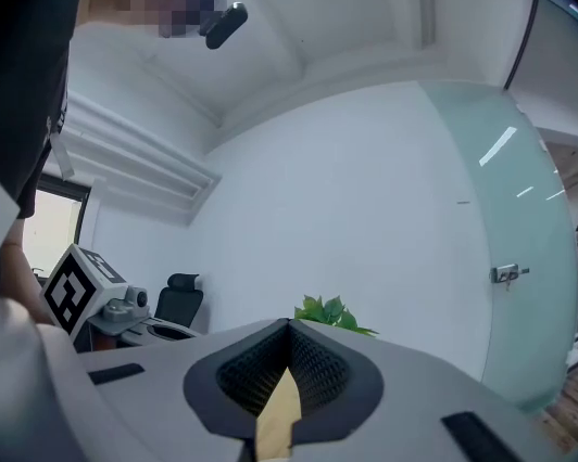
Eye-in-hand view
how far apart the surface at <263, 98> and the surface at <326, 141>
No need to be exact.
about 132 centimetres
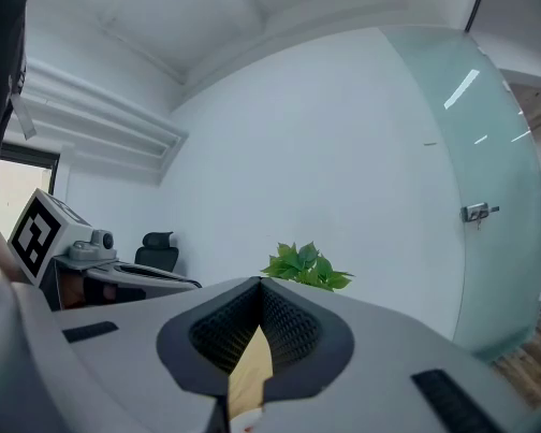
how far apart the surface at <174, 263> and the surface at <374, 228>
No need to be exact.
about 141 centimetres
